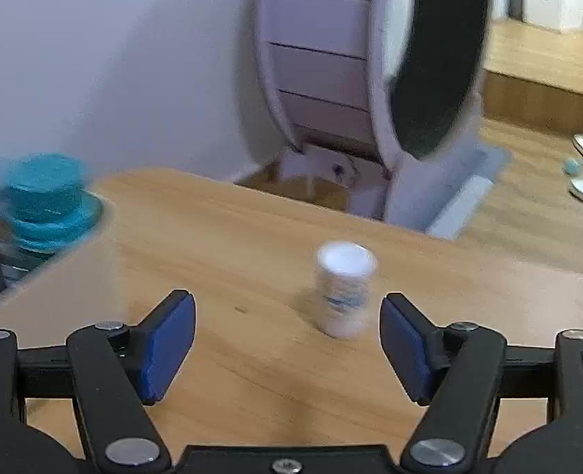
Compared with point 490,6, is point 545,151 closer to the camera? Write 1 for yes and 0 for no. 0
Point 108,365 and point 451,185: distance? 1.45 m
how far past point 368,143 is point 451,185, depth-wise 0.39 m
Say which is nearer to the lens: point 460,72 or point 106,422. point 106,422
In this picture, how far from the camera is point 108,365? 0.09 m
What distance is there between point 106,422 and point 460,72? 1.58 m
So how far is point 368,143 from point 545,151? 0.91 m
